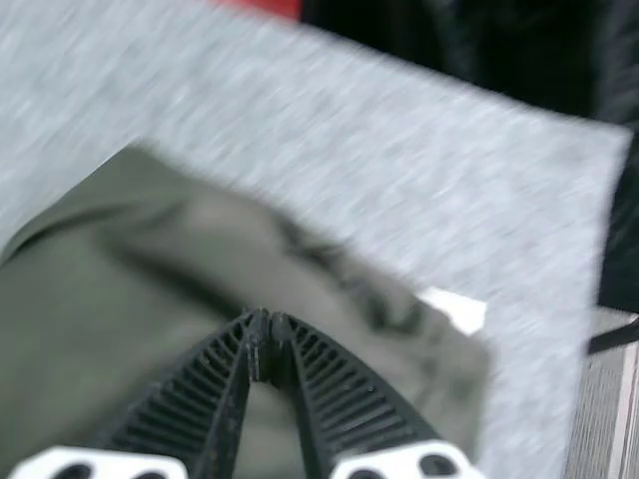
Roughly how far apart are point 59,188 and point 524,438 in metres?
0.246

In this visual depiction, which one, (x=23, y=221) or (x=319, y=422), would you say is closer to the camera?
(x=319, y=422)

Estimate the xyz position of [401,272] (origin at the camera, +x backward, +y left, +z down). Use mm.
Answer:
(-225, -44, 19)

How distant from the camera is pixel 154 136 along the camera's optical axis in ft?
0.764

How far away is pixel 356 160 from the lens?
0.239m

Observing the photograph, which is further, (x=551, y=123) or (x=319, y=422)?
(x=551, y=123)

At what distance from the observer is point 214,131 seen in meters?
0.237

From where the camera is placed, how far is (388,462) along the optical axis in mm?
76

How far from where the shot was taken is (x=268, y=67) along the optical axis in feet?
0.817

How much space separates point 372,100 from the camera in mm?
248

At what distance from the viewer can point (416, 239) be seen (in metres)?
0.230

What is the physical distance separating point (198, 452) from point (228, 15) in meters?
0.240

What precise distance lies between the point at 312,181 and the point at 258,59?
7.7cm

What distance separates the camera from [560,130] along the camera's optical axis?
0.827ft

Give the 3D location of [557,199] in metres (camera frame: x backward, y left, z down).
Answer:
(-0.241, -0.130, -0.019)

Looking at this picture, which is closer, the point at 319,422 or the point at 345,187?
the point at 319,422

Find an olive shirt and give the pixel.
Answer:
[120, 290]

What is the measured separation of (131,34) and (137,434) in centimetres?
23.1
